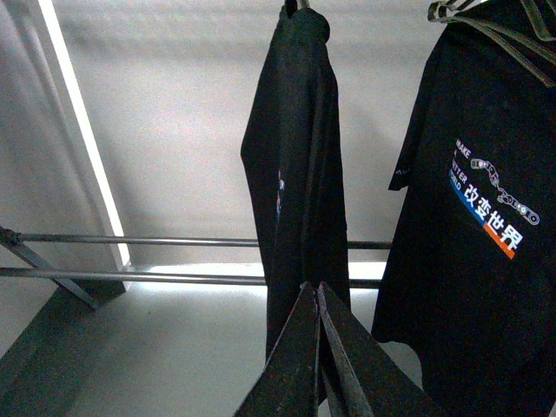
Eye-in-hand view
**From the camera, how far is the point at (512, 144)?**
I'd estimate 0.469 metres.

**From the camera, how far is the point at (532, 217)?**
I'd estimate 0.435 metres.

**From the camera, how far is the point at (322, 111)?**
I'd estimate 0.270 metres.

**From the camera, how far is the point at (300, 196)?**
I'd estimate 0.283 metres.

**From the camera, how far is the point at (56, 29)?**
I'd estimate 1.255 metres.

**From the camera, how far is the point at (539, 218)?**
I'd estimate 0.423 metres.

